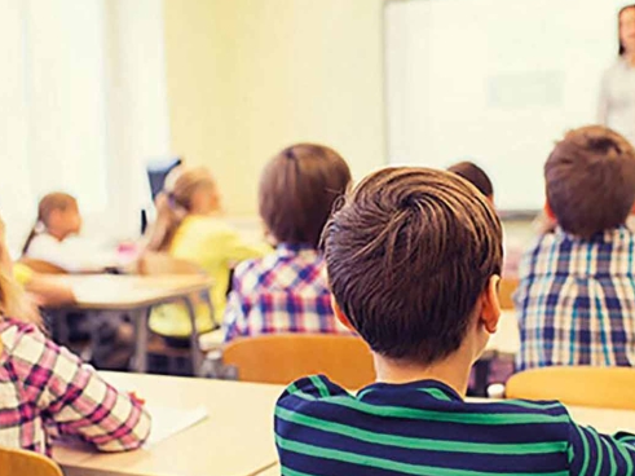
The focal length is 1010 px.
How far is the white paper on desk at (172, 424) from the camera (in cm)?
178.5
